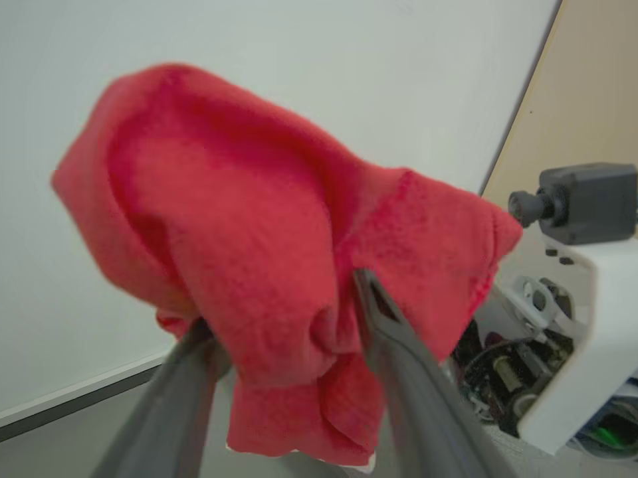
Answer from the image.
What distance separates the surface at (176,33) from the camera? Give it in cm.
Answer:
about 47 cm
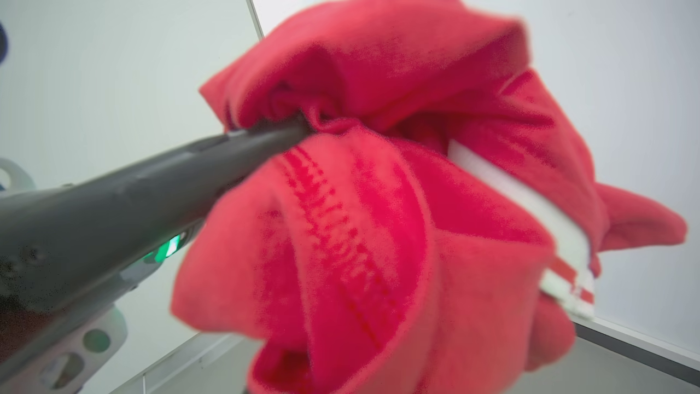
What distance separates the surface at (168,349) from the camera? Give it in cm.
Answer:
about 69 cm
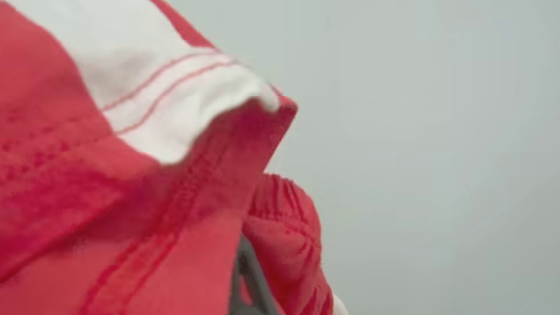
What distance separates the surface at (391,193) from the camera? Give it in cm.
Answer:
about 57 cm
